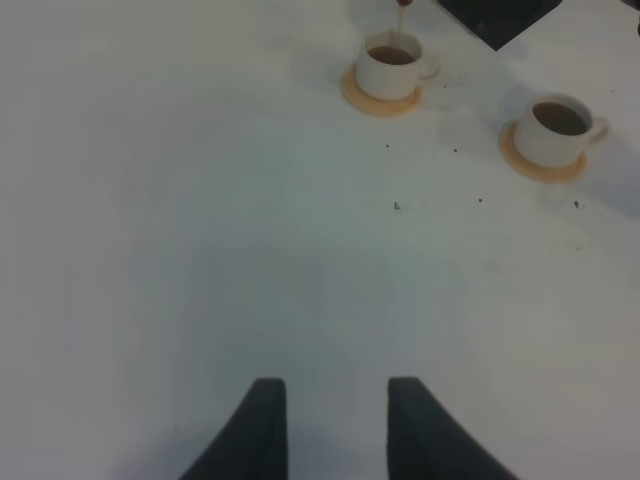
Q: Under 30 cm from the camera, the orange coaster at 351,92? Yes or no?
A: no
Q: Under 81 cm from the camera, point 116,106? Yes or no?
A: yes
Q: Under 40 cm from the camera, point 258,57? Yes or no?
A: no
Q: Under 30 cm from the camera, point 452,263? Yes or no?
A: no
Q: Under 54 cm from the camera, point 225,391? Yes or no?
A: yes
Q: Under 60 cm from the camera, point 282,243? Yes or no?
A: yes
